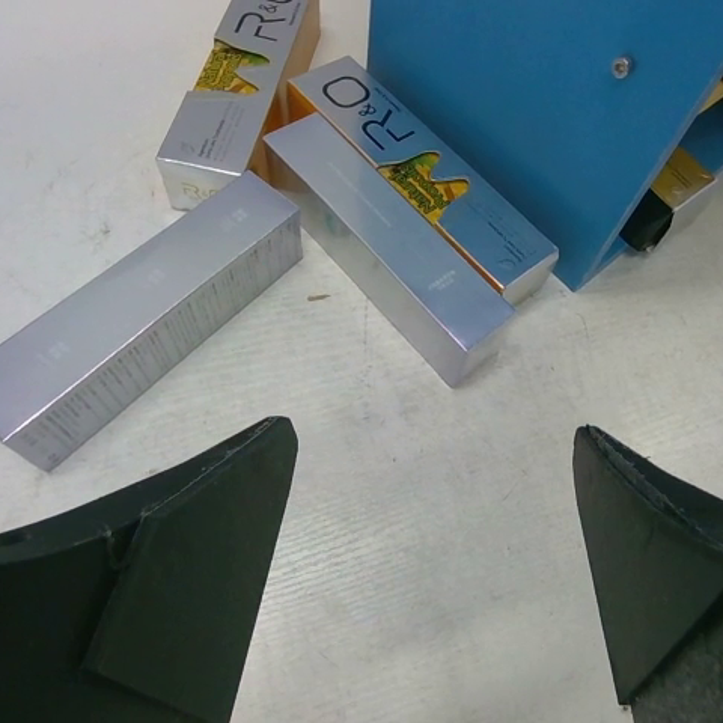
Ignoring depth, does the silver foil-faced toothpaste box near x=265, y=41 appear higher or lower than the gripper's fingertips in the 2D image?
higher
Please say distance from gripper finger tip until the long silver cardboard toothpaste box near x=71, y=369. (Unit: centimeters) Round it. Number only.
18
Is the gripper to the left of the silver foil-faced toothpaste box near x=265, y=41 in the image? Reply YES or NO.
NO
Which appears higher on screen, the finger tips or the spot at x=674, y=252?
the spot at x=674, y=252
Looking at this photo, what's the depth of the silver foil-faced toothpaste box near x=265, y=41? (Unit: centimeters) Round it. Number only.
36
